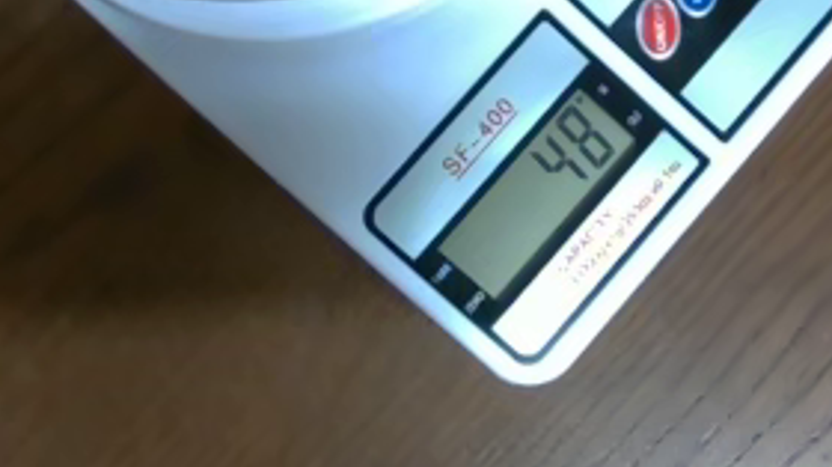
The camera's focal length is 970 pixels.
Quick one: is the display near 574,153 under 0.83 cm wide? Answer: No.
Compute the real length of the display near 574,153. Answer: 5.2 cm.
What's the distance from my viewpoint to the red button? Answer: 24.2 cm.
